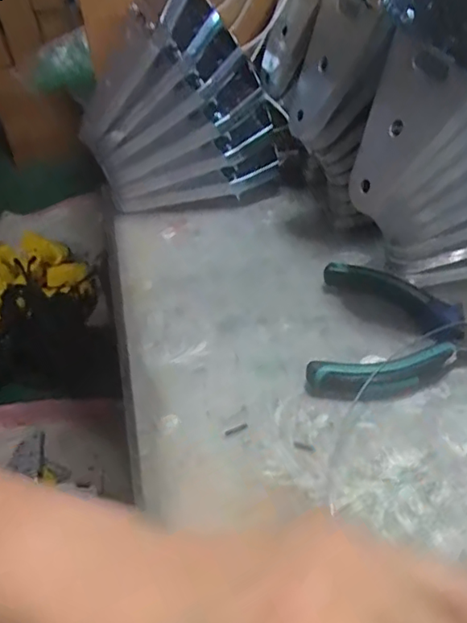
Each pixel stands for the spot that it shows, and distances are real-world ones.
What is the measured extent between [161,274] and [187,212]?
0.086 meters

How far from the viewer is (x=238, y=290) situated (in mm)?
394

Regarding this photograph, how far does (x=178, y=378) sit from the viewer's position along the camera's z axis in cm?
34.1

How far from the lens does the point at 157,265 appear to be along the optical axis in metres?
0.407

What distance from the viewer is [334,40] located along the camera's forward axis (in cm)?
36.3

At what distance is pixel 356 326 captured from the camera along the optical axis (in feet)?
1.216

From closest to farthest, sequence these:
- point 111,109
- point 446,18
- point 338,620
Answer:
1. point 338,620
2. point 446,18
3. point 111,109

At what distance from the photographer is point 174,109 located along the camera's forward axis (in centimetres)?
42.6

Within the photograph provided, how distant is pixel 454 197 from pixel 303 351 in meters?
0.131

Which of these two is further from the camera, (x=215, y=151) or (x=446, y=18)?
(x=215, y=151)

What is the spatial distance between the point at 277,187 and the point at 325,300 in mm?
143

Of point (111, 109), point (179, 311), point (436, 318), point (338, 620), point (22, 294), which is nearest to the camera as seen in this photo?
point (338, 620)

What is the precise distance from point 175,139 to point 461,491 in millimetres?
318

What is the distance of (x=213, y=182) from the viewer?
1.509 feet

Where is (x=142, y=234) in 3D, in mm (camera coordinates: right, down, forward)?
(-71, -60, 443)

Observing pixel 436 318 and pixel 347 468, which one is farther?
pixel 436 318

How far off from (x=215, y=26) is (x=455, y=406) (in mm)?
302

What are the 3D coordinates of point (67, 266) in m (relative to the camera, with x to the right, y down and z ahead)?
(-0.436, -0.119, 1.504)

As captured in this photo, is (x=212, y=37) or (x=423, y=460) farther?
(x=212, y=37)

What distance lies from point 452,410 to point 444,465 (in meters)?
0.037

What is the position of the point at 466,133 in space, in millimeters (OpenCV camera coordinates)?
(123, -94, 294)

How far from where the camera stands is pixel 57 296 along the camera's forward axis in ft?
4.932

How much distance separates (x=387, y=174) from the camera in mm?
316
